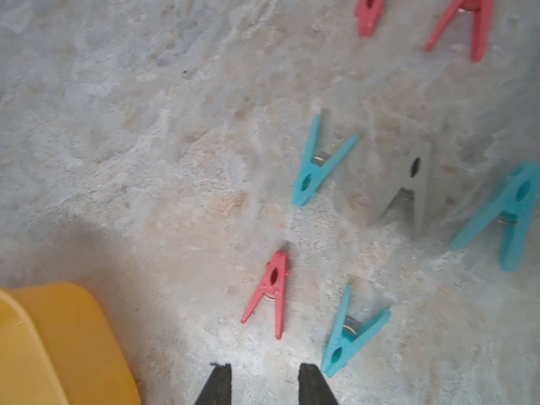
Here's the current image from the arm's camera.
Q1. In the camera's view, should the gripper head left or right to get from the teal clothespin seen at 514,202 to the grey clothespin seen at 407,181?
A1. Left.

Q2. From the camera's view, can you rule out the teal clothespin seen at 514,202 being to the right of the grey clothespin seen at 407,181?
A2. No.

